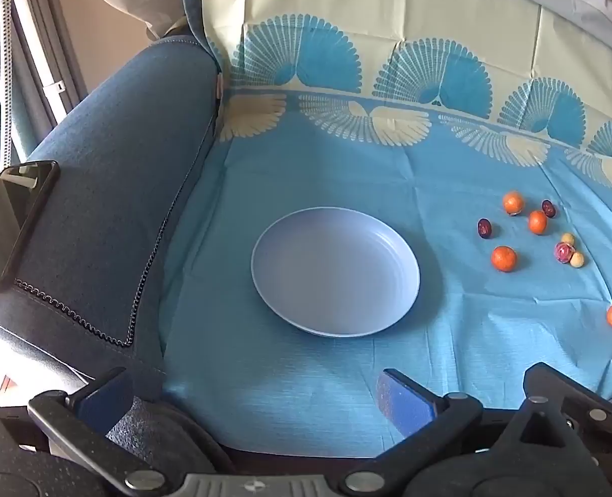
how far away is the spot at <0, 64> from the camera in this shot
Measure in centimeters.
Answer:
Approximately 52.5 centimeters
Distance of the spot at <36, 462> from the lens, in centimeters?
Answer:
Approximately 4.9 centimeters
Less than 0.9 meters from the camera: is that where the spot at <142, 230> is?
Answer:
Yes
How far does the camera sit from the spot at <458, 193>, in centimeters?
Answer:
Approximately 58.5 centimeters
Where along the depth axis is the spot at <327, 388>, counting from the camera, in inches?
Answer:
Approximately 13.9 inches
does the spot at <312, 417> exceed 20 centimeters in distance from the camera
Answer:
Yes
